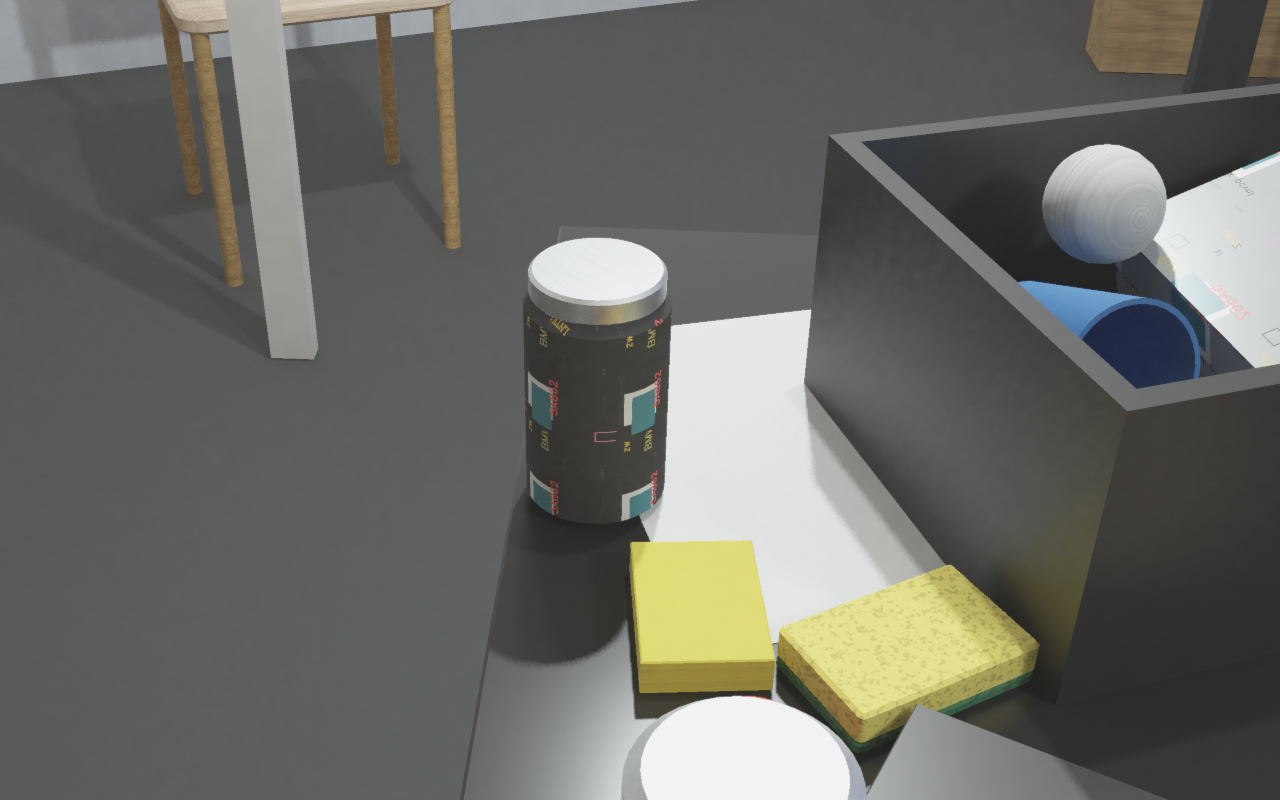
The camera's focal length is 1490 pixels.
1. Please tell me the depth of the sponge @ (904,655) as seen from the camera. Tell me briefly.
0.705 m.
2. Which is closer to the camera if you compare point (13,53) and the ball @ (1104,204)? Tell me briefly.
I'd say the ball @ (1104,204).
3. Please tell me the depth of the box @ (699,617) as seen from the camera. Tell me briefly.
0.730 m, roughly.
